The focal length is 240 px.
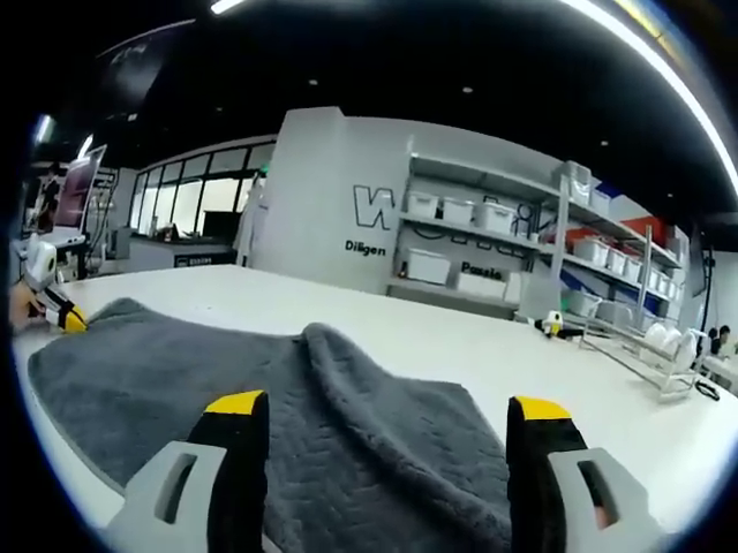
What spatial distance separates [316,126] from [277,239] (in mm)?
1480

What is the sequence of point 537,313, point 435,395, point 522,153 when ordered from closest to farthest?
point 435,395
point 537,313
point 522,153

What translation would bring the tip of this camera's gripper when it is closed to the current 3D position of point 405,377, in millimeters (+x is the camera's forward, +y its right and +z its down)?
(207, 19, 74)

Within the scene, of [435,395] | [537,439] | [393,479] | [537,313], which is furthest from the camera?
[537,313]

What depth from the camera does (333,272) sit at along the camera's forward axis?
2704mm

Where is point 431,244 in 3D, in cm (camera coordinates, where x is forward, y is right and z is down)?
(256.1, 51.4, -46.4)

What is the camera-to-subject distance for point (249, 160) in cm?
316.1

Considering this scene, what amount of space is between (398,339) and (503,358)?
0.239m

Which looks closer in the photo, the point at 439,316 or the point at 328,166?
the point at 439,316

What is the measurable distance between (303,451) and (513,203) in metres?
2.919

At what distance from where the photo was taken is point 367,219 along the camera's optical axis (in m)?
2.608

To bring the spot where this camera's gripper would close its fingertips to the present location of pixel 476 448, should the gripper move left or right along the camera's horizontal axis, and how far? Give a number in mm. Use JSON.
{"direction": "right", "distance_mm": 82}

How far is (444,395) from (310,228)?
8.671 ft

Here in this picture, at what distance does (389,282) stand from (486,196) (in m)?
1.499

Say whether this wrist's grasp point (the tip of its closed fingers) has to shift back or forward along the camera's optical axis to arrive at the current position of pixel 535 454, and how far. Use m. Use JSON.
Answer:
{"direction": "back", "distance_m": 0.070}

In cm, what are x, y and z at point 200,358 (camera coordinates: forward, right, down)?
(24.3, -24.3, 9.4)

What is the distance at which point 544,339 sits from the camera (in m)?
0.680

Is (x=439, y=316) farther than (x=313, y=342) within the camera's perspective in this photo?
Yes

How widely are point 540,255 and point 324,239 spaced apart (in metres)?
2.467

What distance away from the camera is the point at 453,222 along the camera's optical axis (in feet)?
6.401

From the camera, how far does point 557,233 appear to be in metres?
1.737

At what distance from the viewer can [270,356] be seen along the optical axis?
30.8 cm

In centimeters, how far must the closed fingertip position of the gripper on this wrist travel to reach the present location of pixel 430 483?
8.7

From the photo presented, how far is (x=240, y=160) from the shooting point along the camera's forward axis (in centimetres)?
317.3

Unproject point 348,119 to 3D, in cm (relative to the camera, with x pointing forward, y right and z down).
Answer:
(243.6, -43.3, -207.1)

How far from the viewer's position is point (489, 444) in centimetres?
19.8

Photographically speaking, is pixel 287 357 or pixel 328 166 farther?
pixel 328 166
